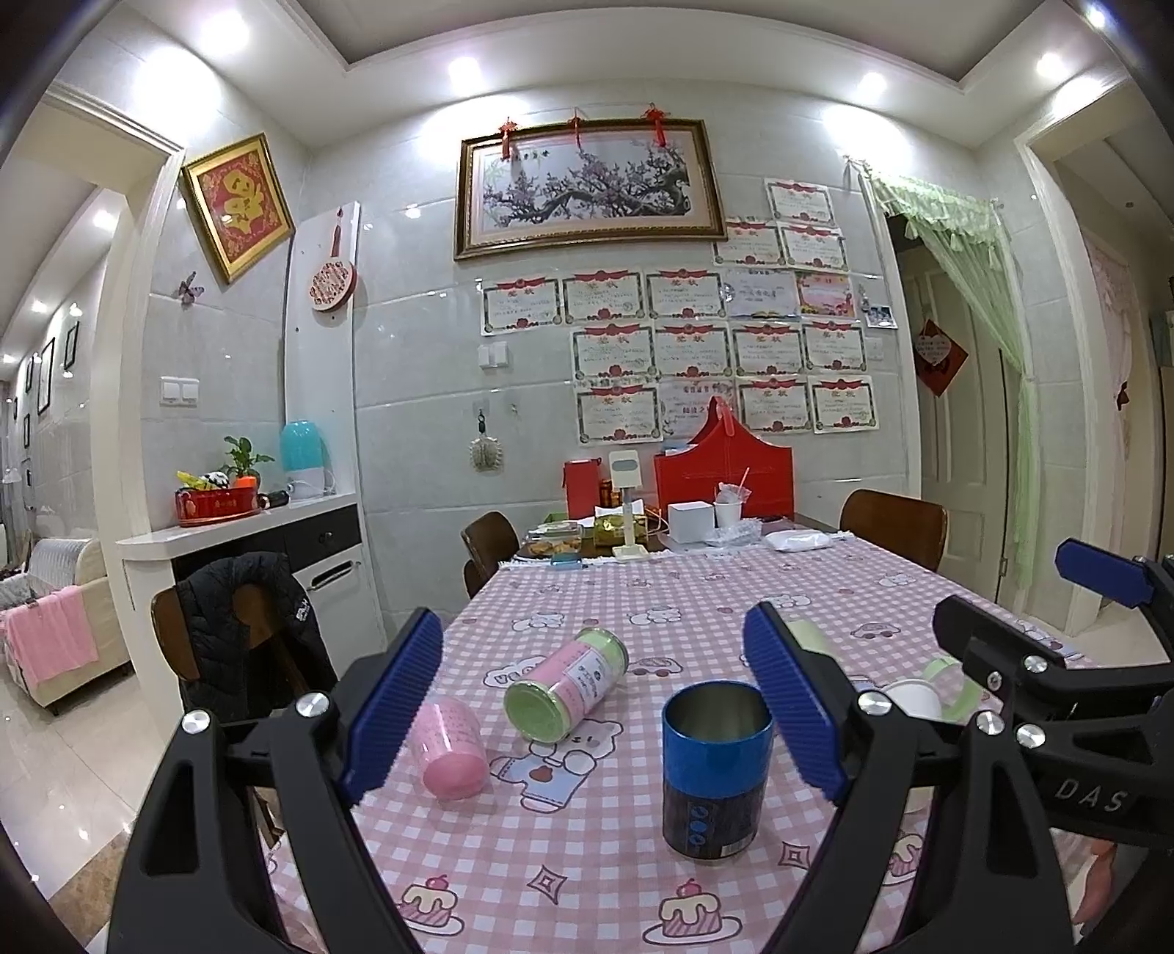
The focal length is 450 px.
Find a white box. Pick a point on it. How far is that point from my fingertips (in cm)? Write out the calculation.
Where the fingertips would meet: at (590, 609), depth ~ 13.1 cm
White box: at (690, 521), depth ~ 108.5 cm
Ahead = object depth - fingertip depth = 108.5 - 13.1 = 95.4 cm
Right of the fingertips ~ 24.2 cm
Down from the fingertips ~ 3.8 cm
Distance = sqrt(ahead**2 + right**2 + down**2) = sqrt(95.4**2 + 24.2**2 + 3.8**2) = 98.5 cm
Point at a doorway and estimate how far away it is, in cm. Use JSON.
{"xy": [963, 425], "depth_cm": 179.4}
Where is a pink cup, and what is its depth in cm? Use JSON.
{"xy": [446, 733], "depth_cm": 30.2}
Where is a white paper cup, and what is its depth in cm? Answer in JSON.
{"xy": [727, 514], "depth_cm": 110.1}
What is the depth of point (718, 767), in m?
0.20
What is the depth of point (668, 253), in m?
1.42
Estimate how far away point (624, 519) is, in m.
1.01
